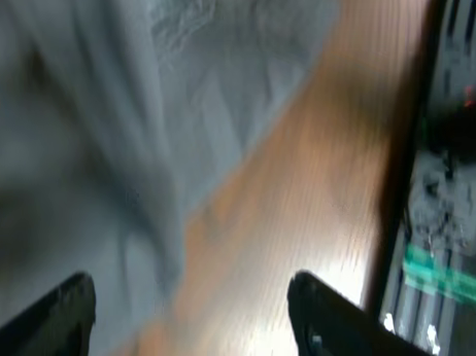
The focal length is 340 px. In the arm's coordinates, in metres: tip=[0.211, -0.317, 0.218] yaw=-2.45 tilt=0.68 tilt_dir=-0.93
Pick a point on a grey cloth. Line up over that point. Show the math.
Grey cloth: at (70, 144)
Where the gripper would land: (181, 259)
Error right in the image ≈ -0.113 m
Error up in the image ≈ 0.110 m
Image right, in the arm's axes = (cos(yaw), sin(yaw)) = (cos(-2.45), sin(-2.45)) = (-0.770, -0.638)
Image up, in the arm's axes = (-sin(yaw), cos(yaw)) = (0.638, -0.770)
Move = error right × image right + error up × image up = -0.113 × (-0.770, -0.638) + 0.110 × (0.638, -0.770) = (0.157, -0.013) m
New position = tip + move = (0.211, -0.317) + (0.157, -0.013) = (0.368, -0.330) m
Distance to move = √(0.157² + (-0.013)²) = 0.158 m
Lined up to begin with (within 0.02 m)? 0.158 ≥ 0.02, so no
